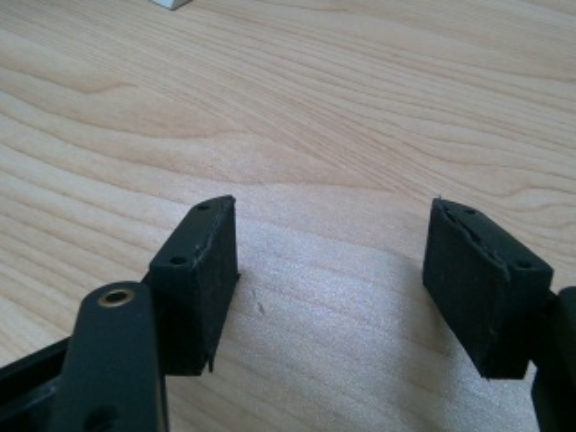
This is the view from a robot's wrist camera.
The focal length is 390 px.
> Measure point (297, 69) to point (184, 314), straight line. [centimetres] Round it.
12 centimetres
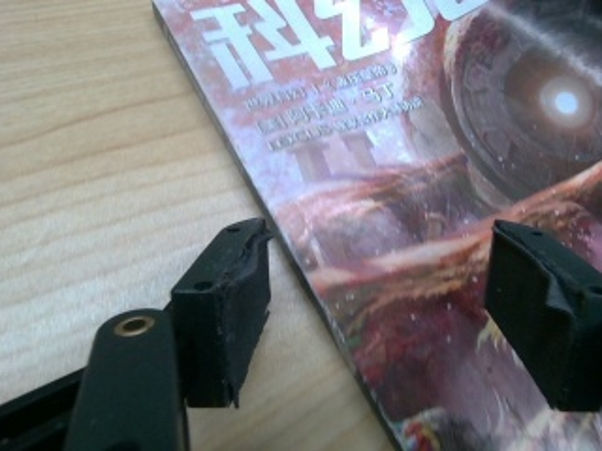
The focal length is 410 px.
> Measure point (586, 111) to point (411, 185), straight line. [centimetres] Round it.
9 centimetres
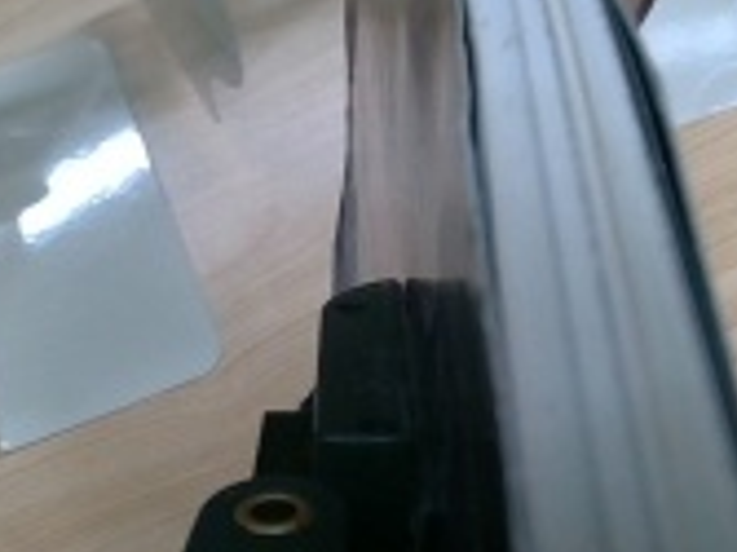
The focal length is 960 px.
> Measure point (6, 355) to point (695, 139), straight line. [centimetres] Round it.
27 centimetres
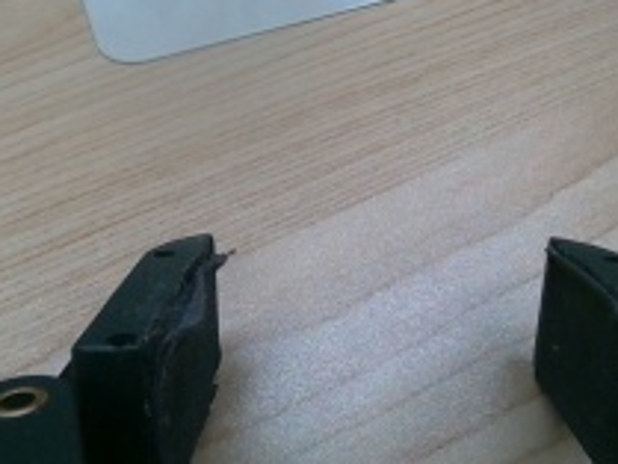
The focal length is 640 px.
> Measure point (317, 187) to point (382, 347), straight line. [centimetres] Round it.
4 centimetres
